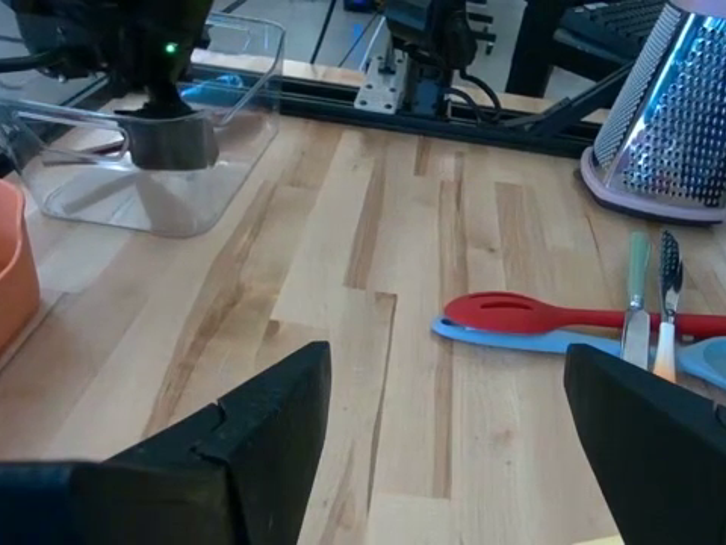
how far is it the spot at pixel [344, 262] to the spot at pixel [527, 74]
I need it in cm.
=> 63.0cm
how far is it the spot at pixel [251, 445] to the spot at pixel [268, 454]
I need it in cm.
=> 0.7cm
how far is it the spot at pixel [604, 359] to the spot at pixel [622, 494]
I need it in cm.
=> 2.4cm
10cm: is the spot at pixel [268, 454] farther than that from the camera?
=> No
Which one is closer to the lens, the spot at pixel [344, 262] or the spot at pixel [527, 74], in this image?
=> The spot at pixel [344, 262]
